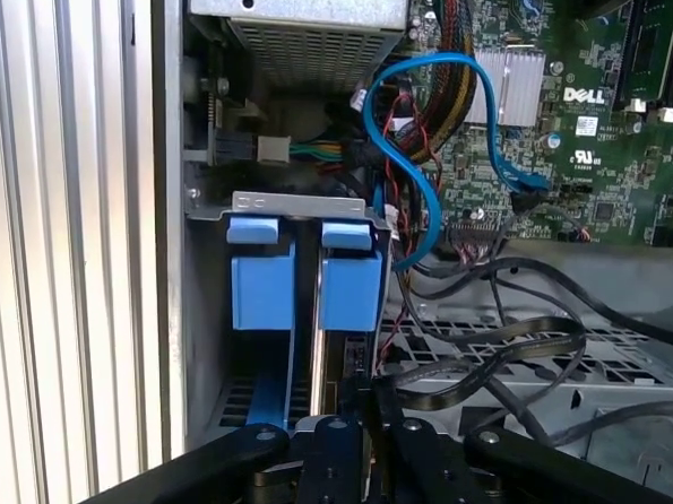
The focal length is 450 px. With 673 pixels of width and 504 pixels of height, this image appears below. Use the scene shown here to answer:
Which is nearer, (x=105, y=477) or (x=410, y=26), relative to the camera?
(x=410, y=26)

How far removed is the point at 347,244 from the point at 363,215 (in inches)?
0.44

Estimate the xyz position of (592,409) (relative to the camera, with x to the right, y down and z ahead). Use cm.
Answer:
(13.4, 8.3, 23.5)

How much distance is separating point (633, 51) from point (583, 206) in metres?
0.095

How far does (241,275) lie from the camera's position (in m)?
0.152

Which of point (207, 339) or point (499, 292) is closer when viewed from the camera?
point (207, 339)

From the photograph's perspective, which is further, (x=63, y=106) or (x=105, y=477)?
(x=105, y=477)

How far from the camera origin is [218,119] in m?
0.160

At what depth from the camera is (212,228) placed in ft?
0.555

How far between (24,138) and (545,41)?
0.331 metres

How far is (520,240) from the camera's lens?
0.309 m

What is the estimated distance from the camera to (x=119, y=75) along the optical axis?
0.914 ft

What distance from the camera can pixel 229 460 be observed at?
9.4 centimetres

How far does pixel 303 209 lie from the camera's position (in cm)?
14.8

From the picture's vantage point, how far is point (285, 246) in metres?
0.155

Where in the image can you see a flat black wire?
(488,372)

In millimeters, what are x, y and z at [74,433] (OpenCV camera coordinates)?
(-195, 135, 322)

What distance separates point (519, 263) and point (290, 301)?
0.208 meters
